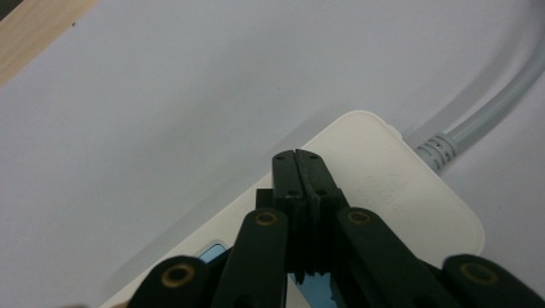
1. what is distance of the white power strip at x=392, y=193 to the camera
0.106 m
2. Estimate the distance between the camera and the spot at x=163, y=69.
0.180 m
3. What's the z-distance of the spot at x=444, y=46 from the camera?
0.145 m
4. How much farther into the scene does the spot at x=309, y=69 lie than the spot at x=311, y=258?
0.078 m
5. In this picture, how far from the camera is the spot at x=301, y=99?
0.155 m
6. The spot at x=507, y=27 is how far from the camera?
0.141 m
